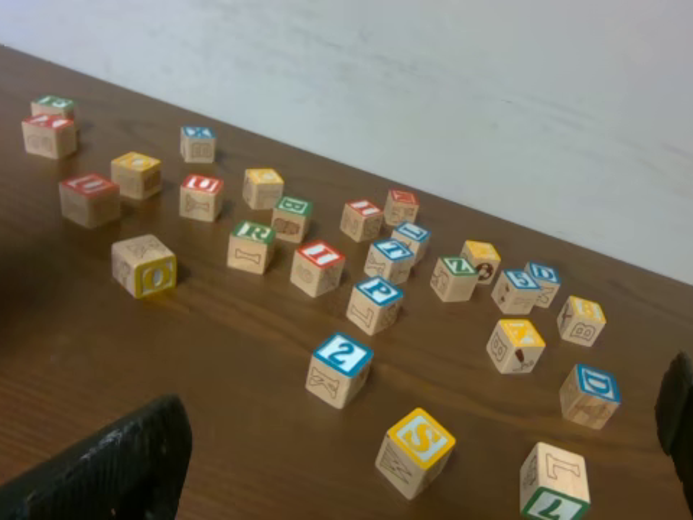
Is the cube at (142,257)'s width under 2 cm?
Nope.

What's the camera's distance to the butterfly block at (591,399) in cm?
About 33.2 cm.

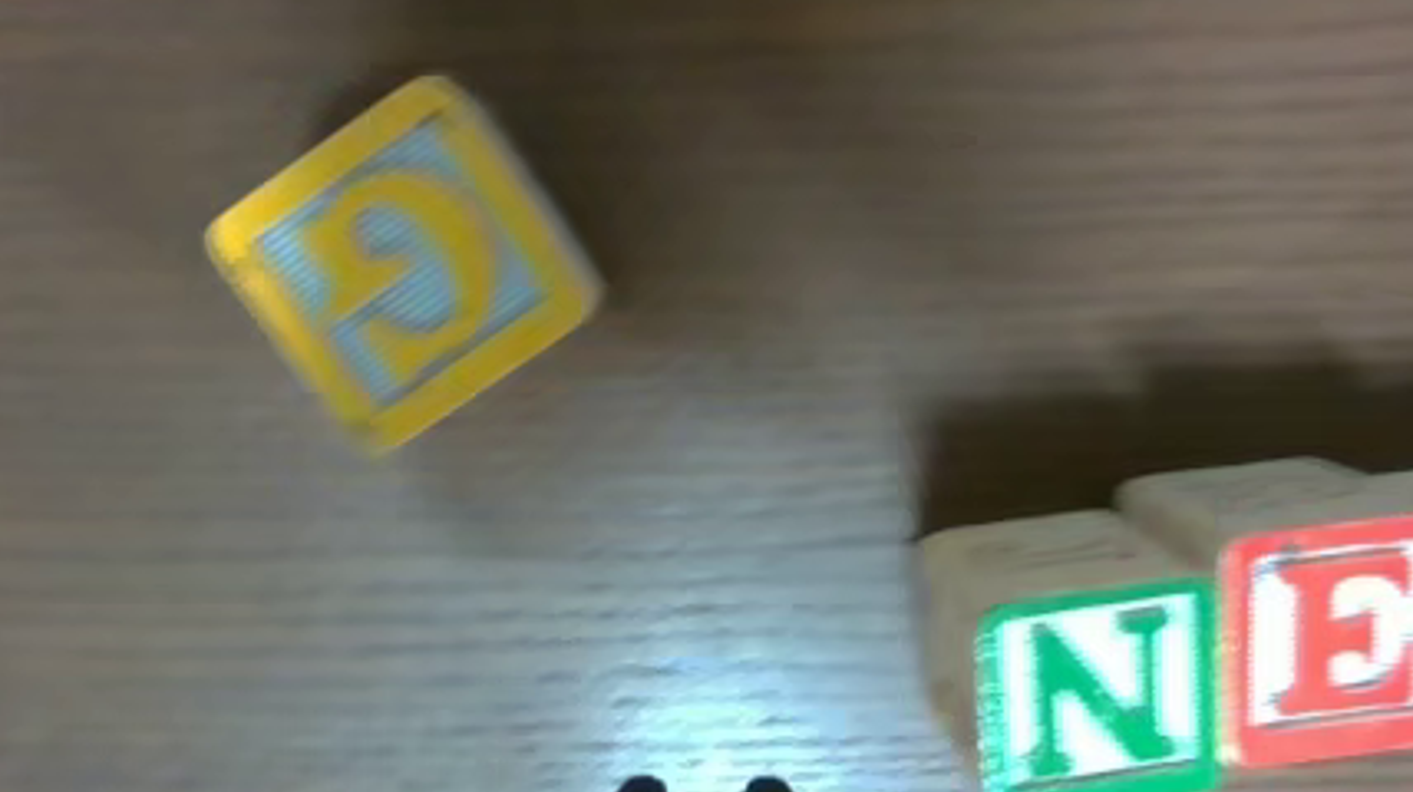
Is the yellow-faced cube at (397,255)'s width under 7 cm?
Yep.

What's the camera's distance to the yellow-faced cube at (397,255) in cm?
About 11.3 cm.

